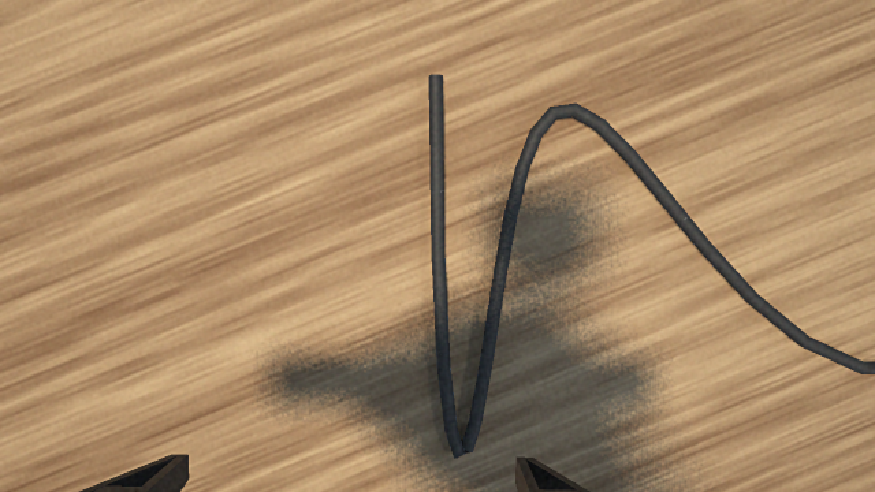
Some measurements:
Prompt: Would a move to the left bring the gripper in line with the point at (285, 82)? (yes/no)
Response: yes

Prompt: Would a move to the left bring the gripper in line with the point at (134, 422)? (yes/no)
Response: yes

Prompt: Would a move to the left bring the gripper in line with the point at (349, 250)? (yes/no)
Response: yes

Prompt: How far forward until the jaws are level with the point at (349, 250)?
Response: 9.9 centimetres

